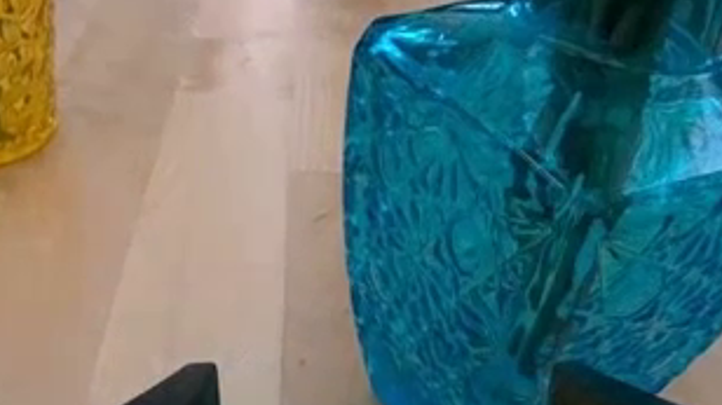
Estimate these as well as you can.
Please report the distance between the lens and the blue vase near (570, 202). Answer in mm. Tell me briefly.
=> Its depth is about 108mm.
How far are pixel (641, 296) and the blue vase near (570, 202) from each other? Answer in mm. Tell me briefly.
=> Around 28mm.
Nearer to camera: pixel (641, 296), or pixel (387, 307)? Tell me briefly.
=> Pixel (641, 296) is closer.
Could you check if pixel (455, 111) is closer to the camera than 100mm? (yes/no)
=> no
Work out how far pixel (24, 183) is from the camera's viewpoint. Answer in mm. Tell me briefly.
=> Looks like 246mm.
Let me know whether pixel (418, 254) is farther from the camera than 200mm. (yes/no)
=> no
What's the straight distance from pixel (455, 111) over to pixel (24, 183)? Answer in mm. Tell me briefly.
=> It comes to 178mm.
